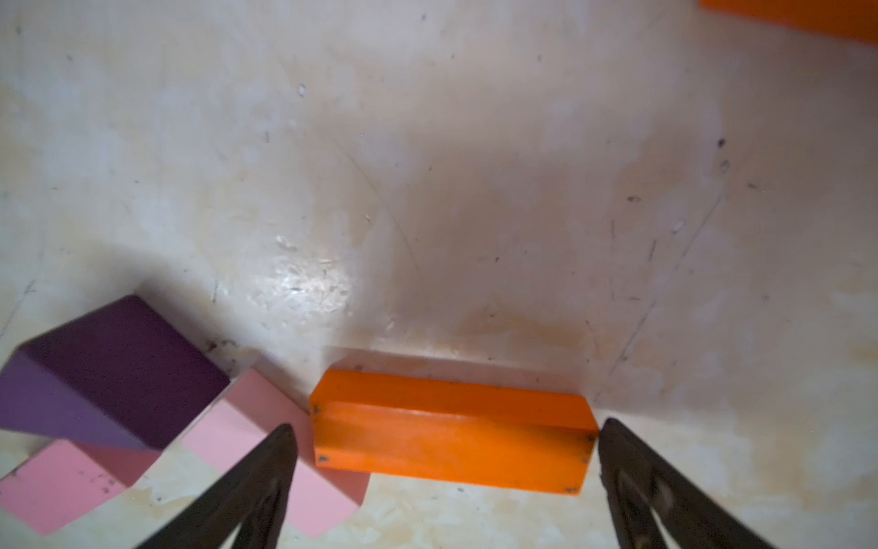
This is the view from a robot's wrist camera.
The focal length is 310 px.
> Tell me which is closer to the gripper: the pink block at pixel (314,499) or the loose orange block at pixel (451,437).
loose orange block
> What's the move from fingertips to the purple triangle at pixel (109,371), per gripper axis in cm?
9.5 to the left, 2.5 up, 0.3 forward
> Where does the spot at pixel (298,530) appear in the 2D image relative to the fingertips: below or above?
below
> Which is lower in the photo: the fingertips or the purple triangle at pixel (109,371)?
the fingertips
